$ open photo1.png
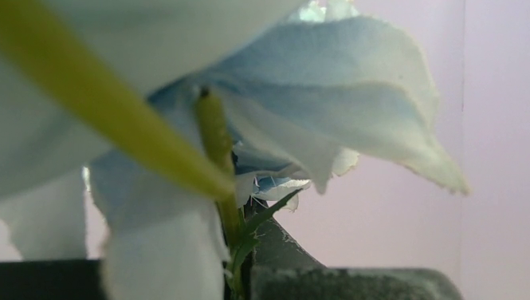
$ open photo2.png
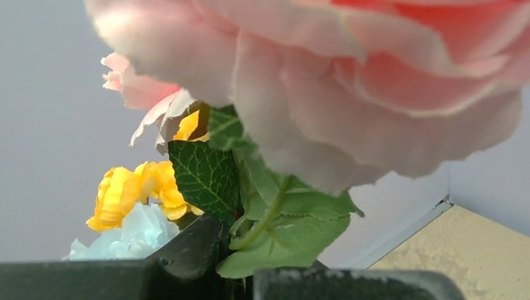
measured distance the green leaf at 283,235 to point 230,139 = 3.2 cm.
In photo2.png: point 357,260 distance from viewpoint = 71.6 cm.
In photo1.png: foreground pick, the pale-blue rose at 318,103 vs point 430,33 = The pale-blue rose at 318,103.
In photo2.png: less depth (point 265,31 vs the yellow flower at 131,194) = Point 265,31.
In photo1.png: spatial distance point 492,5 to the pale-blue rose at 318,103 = 78.0 cm.
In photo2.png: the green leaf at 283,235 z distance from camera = 8.9 cm.
